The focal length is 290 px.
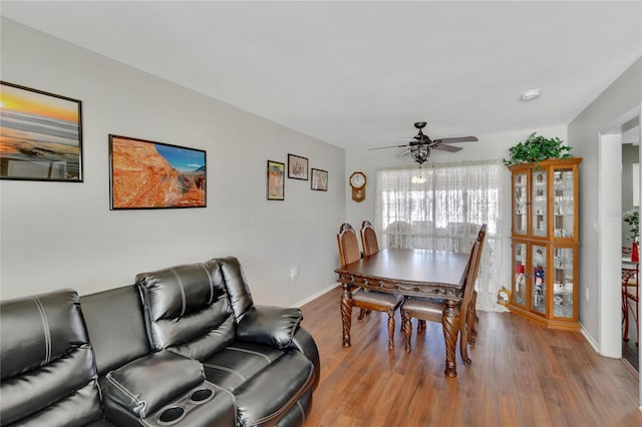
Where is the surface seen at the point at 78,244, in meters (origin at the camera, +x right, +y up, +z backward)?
(-1.60, -0.20, -1.95)

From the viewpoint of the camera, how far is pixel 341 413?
2031mm

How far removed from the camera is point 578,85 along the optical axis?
258cm

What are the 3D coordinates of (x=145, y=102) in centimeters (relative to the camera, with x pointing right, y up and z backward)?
(-139, 88, -234)

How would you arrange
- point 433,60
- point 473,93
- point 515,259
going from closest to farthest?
1. point 433,60
2. point 473,93
3. point 515,259

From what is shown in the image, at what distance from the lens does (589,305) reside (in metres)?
3.12

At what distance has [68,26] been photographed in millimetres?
1741

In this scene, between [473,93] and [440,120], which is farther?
[440,120]

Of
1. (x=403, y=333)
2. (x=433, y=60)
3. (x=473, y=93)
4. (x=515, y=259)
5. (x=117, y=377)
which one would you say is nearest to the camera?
(x=117, y=377)

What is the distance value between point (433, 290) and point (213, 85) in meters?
2.63

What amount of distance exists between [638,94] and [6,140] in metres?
4.11

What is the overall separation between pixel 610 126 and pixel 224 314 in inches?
142

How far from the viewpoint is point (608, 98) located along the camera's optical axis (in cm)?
262

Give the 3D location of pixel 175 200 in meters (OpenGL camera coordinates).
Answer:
(-1.26, 0.11, -2.55)

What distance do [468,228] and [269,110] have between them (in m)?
3.34

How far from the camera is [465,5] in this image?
1540 mm

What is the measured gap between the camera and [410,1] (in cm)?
151

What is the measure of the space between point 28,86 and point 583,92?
4290mm

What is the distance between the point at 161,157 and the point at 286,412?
209 centimetres

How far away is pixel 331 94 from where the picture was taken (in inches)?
110

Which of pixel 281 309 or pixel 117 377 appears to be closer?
pixel 117 377

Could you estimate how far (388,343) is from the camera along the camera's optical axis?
9.95 feet

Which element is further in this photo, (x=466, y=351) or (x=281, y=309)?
(x=466, y=351)
